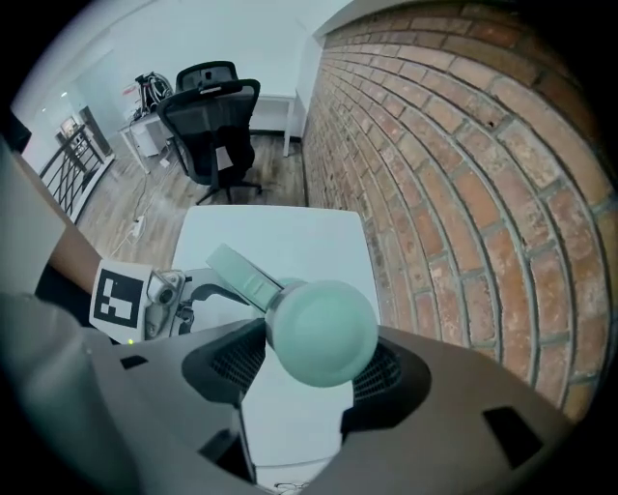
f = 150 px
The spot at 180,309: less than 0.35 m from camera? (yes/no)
yes

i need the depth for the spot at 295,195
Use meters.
1.432 m

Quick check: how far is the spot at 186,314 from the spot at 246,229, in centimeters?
29.3 cm

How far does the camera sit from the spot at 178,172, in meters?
1.325 m

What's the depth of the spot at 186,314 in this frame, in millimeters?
156 mm

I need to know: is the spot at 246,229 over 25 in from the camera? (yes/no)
no

